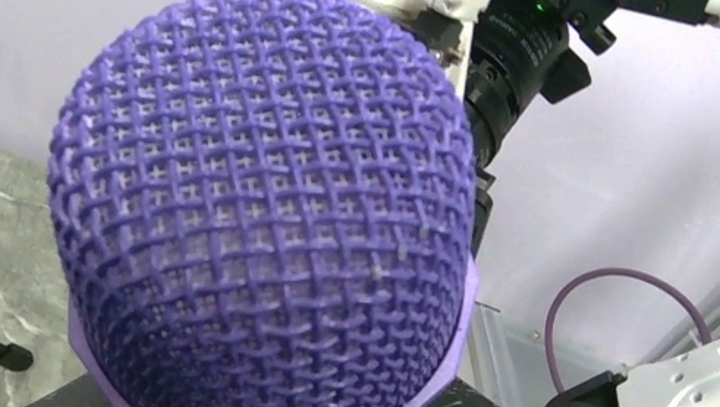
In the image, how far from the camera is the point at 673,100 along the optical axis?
58.0cm

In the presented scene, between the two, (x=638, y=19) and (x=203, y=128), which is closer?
(x=203, y=128)

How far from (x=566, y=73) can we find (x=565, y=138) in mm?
303

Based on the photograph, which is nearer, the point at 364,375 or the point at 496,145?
the point at 364,375

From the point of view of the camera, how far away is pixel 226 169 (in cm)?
6.6

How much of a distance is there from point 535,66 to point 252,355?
24.7cm

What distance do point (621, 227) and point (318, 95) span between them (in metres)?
0.636

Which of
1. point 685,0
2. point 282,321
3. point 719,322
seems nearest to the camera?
point 282,321

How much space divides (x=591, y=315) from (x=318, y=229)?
2.303 ft

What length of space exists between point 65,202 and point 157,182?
12 millimetres

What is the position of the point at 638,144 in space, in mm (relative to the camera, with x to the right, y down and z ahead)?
(254, -54, 602)

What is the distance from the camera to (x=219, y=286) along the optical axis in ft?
0.207

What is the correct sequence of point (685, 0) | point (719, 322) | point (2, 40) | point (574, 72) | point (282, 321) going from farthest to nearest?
point (719, 322) > point (2, 40) > point (574, 72) > point (685, 0) > point (282, 321)

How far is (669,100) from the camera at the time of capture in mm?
580

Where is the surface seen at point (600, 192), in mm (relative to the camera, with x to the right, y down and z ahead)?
(230, -10, 627)

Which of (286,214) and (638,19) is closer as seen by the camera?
(286,214)

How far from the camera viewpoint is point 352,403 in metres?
0.072

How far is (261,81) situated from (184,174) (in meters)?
0.014

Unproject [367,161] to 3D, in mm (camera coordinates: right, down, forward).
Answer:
(1, -4, 68)

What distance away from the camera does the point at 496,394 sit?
583 millimetres

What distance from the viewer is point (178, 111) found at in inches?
2.68

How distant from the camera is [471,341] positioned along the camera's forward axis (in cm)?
63.2

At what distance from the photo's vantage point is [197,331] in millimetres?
63
